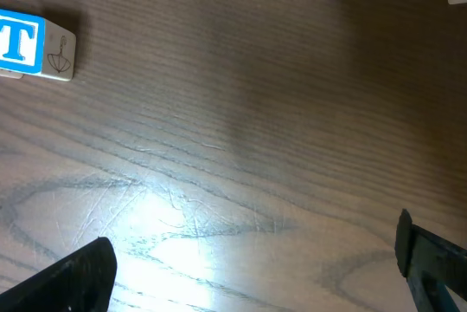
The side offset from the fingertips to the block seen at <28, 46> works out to 4.7 in to the left.
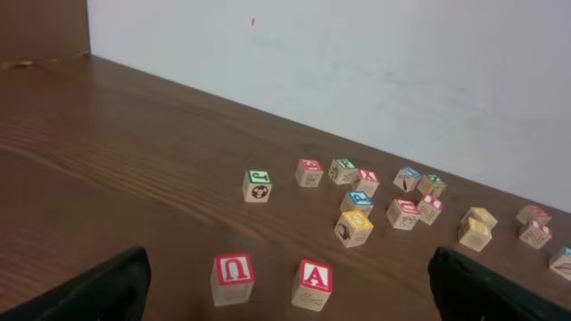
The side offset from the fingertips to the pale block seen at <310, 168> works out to 1.3 in to the right.
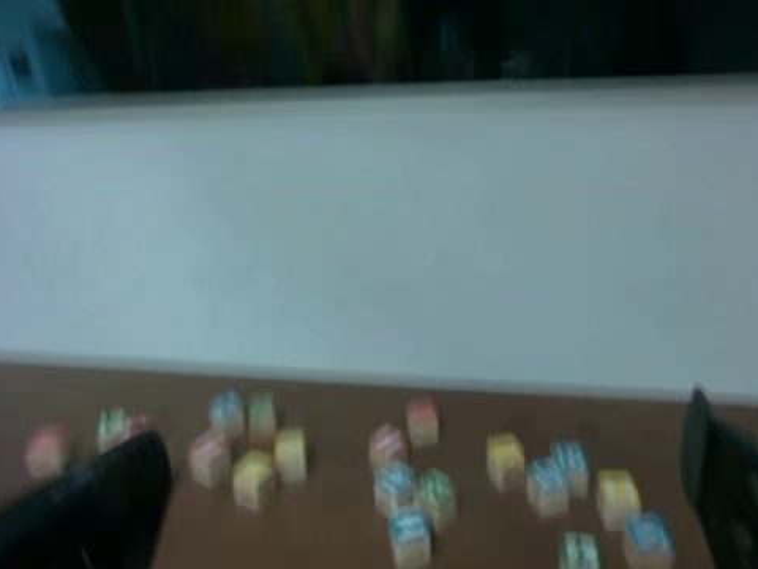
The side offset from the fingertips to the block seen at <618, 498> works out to 7.0 in to the right.
